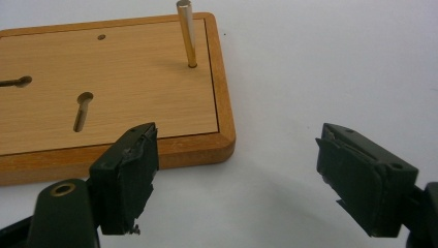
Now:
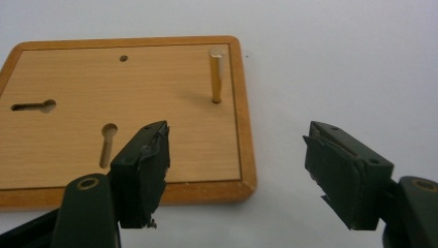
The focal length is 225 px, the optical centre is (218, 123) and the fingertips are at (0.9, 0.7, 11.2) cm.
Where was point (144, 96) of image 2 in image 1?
[120, 67]
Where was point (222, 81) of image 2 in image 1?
[197, 48]
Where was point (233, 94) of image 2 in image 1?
[209, 59]
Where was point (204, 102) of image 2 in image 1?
[180, 68]
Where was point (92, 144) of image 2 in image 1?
[67, 111]
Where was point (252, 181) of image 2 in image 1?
[230, 133]
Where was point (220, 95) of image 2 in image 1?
[196, 60]
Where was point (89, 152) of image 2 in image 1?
[63, 118]
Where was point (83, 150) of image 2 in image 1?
[57, 117]
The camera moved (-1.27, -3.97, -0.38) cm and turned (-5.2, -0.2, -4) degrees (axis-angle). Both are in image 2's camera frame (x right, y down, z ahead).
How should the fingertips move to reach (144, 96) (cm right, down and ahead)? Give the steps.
Same point in image 1: (120, 67)
Lens distortion: small
With the camera's turn undone = (120, 67) rotated by (5.2, 0.2, 4) degrees = (123, 38)
Shift in y = 38 − 96 = -58 px
Pixels from centre = 38 − 123 = -85 px
Depth = (focal length × move down − pixels from centre × move ahead) / shift = (225 × (-3.97) − (-85) × (-0.38)) / (-58) = (-893.25 − 32.3) / (-58) = -925.55 / (-58) = 16.0 cm
Right of the camera = (x − centre x) × depth / focal length = (144 − 218) × 16.0 / 225 = -5.3 cm
Down from the camera = (y − centre y) × depth / focal length = (96 − 123) × 16.0 / 225 = -1.9 cm
From the fingertips = (right, down, depth) − fingertips = (-5.3, -1.9, 16.0) − (0.9, 0.7, 11.2) = (-6.2, -2.6, 4.8) cm
Between the fingers? no
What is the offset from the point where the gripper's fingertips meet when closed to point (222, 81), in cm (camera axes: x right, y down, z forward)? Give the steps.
Same point in image 1: (197, 48)
Lens distortion: small
With the camera's turn undone = (197, 48) rotated by (5.2, 0.2, 4) degrees = (203, 23)
Shift in y = 23 − 81 = -58 px
Pixels from centre = 23 − 123 = -100 px
Depth = (focal length × move down − pixels from centre × move ahead) / shift = (225 × (-3.97) − (-100) × (-0.38)) / (-58) = (-893.25 − 38) / (-58) = -931.25 / (-58) = 16.1 cm
Right of the camera = (x − centre x) × depth / focal length = (222 − 218) × 16.1 / 225 = 0.3 cm
Down from the camera = (y − centre y) × depth / focal length = (81 − 123) × 16.1 / 225 = -3.0 cm
From the fingertips = (right, down, depth) − fingertips = (0.3, -3.0, 16.1) − (0.9, 0.7, 11.2) = (-0.6, -3.7, 4.9) cm
Between the fingers? no
